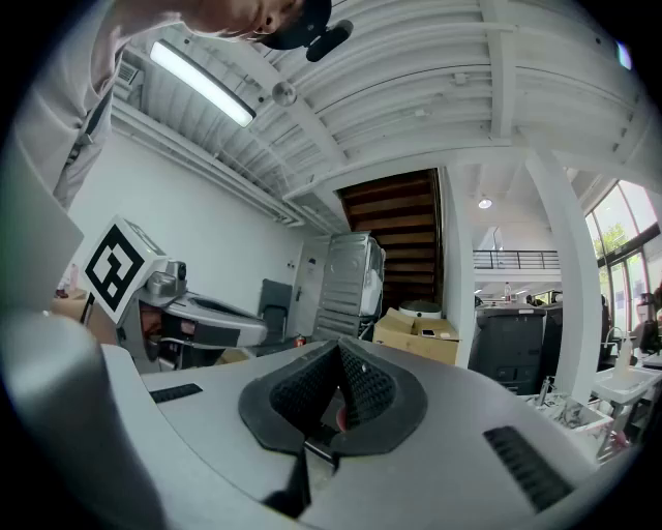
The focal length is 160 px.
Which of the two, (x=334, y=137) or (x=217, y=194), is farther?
(x=217, y=194)

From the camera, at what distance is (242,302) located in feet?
7.283

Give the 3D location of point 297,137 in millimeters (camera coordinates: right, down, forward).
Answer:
(-443, -1440, 1465)

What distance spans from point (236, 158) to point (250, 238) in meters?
1.265

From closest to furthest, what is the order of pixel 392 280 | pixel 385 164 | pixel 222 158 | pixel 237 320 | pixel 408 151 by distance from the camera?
pixel 237 320 → pixel 408 151 → pixel 385 164 → pixel 222 158 → pixel 392 280

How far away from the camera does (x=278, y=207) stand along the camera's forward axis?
2455mm

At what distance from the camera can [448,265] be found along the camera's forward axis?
5.738 feet

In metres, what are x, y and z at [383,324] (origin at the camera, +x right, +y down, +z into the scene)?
(0.348, 0.452, 1.093)

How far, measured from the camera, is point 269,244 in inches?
106.46

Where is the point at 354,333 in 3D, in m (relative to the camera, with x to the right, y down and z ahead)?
(0.159, 0.623, 1.313)

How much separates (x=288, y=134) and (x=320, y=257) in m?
2.588

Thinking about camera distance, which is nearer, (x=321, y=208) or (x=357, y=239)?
(x=357, y=239)

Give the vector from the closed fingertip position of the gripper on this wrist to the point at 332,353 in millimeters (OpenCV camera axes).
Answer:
(4, 6, -11)

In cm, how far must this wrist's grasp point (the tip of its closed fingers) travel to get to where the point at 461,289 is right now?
121.8

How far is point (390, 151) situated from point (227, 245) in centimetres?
247.3

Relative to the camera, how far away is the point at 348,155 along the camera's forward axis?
161.9 centimetres

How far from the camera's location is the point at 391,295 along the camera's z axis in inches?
116.09

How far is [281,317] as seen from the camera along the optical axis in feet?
8.679

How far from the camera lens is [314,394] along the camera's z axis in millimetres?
76

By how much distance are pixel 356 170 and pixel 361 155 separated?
0.181 m

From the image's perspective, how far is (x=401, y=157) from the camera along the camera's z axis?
1277mm

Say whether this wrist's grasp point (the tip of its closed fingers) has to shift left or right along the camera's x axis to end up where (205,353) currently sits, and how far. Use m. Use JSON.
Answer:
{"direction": "left", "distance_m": 0.124}

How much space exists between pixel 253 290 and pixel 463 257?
2767mm

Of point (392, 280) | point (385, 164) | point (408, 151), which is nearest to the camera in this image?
point (408, 151)

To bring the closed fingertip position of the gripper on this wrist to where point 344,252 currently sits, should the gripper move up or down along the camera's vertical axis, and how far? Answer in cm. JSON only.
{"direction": "up", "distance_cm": 17.3}

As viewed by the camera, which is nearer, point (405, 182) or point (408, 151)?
point (408, 151)

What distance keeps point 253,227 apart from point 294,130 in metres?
1.661
